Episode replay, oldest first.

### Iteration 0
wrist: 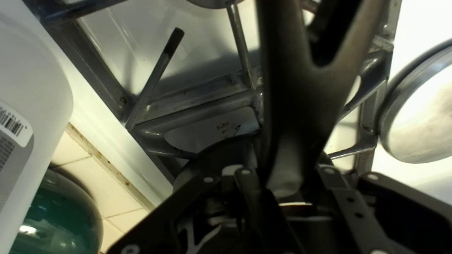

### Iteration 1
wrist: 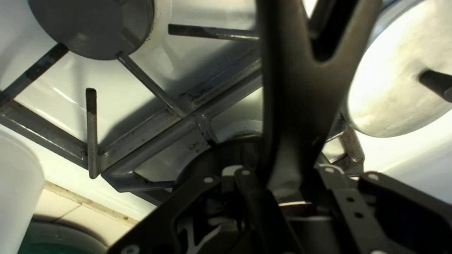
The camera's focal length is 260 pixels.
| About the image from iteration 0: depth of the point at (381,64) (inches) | 9 |
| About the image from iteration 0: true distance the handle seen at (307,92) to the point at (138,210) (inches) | 13 |
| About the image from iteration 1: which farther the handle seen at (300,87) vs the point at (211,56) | point at (211,56) |
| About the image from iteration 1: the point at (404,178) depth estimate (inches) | 17 |
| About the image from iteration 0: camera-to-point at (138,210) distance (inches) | 14 |
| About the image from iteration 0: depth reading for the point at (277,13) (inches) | 3 |
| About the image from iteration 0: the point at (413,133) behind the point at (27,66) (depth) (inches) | 4 |
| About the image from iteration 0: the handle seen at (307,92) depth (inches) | 4 |
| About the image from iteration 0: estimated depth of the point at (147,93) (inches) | 8 |
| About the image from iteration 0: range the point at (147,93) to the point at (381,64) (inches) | 8 |
